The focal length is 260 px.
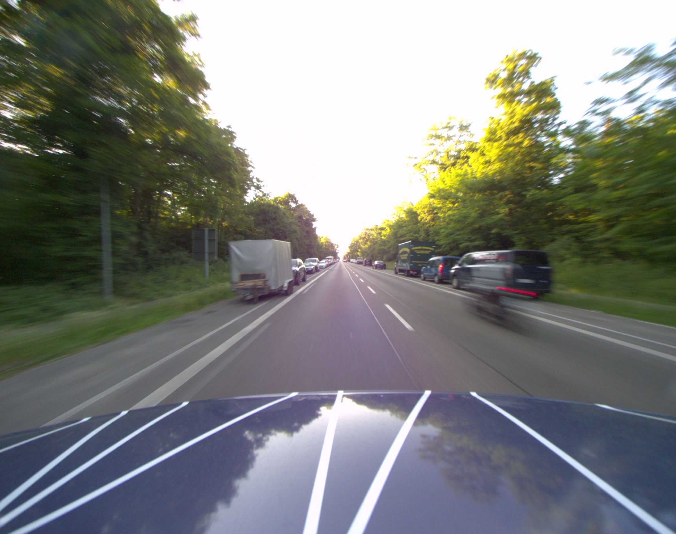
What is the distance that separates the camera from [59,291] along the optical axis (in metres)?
10.5

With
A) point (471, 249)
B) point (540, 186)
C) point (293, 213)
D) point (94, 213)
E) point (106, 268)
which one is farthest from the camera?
point (293, 213)

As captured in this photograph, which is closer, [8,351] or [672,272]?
[8,351]

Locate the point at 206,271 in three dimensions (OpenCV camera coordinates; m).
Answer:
(-9.75, 0.30, 19.41)

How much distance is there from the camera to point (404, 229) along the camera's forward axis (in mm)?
46683

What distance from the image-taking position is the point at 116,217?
40.1ft

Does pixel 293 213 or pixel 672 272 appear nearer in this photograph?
pixel 672 272

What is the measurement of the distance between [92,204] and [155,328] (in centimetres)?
684

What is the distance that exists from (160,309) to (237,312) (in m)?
2.41

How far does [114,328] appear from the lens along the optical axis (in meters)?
6.09

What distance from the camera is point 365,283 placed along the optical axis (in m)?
17.0

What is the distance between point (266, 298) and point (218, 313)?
321cm

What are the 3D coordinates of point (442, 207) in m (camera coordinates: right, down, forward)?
(12.92, -7.31, 31.49)

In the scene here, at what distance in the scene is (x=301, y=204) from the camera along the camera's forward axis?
61.5m

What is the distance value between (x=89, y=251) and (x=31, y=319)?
4.03 meters

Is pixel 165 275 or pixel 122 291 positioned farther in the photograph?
pixel 165 275

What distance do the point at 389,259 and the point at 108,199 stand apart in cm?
6448

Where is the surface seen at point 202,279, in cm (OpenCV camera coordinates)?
(-969, 89, 1871)

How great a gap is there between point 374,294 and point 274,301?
14.6 ft

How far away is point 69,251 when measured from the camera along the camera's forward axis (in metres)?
10.3

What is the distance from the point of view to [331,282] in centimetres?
1871

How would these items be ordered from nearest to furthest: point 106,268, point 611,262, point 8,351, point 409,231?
point 8,351 → point 106,268 → point 611,262 → point 409,231

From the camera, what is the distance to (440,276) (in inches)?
632
